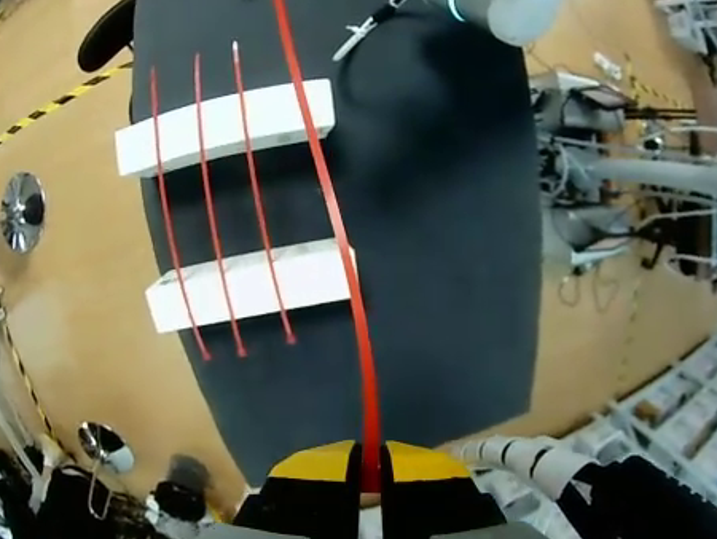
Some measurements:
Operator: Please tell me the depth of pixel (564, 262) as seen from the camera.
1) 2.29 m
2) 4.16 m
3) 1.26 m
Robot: 3) 1.26 m
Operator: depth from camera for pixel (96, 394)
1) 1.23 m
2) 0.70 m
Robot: 1) 1.23 m
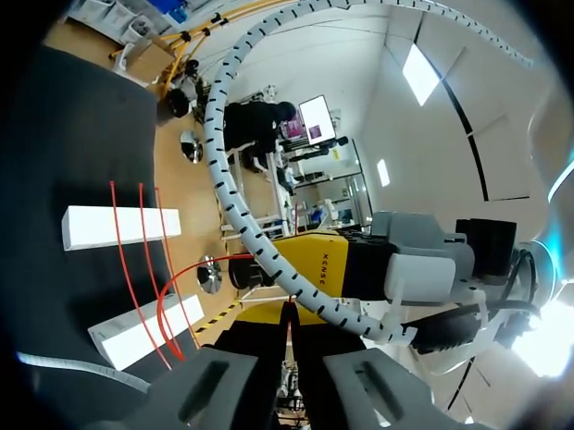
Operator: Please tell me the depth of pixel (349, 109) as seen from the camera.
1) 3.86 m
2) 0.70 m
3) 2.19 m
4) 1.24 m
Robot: 1) 3.86 m
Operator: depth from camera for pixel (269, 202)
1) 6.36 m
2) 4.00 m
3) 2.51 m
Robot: 2) 4.00 m
